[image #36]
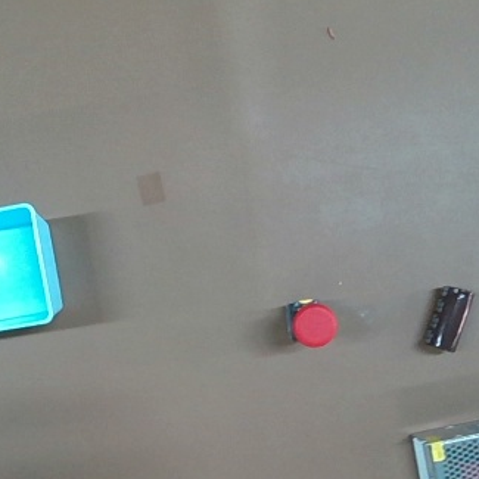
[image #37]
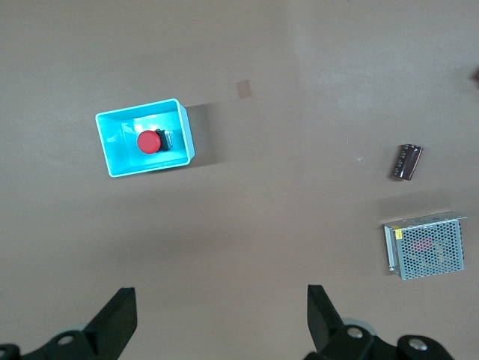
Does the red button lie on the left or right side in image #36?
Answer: right
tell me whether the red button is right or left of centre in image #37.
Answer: left
